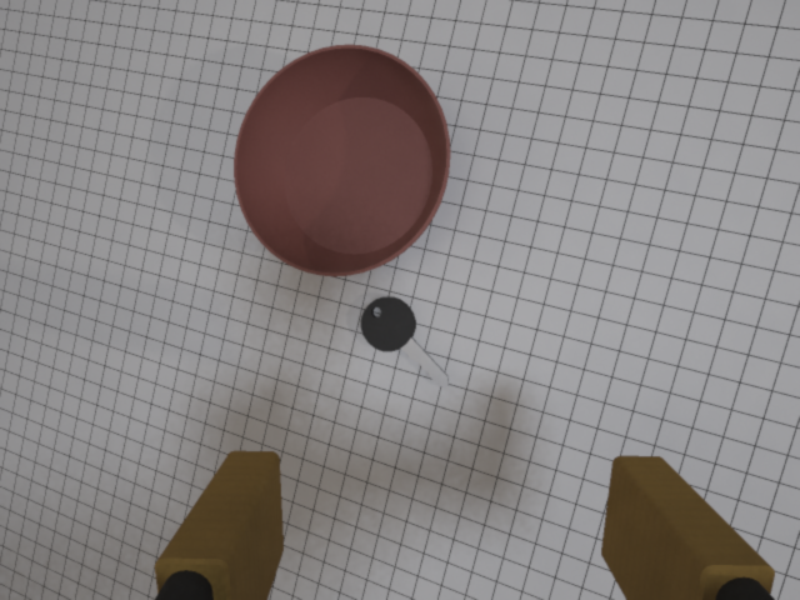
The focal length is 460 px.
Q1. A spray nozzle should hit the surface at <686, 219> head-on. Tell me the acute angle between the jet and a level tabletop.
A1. 90°.

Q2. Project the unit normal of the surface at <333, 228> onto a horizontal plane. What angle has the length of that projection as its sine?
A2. 0°.

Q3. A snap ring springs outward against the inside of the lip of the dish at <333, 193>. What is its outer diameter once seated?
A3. 3 inches.

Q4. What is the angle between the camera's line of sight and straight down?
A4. 14°.

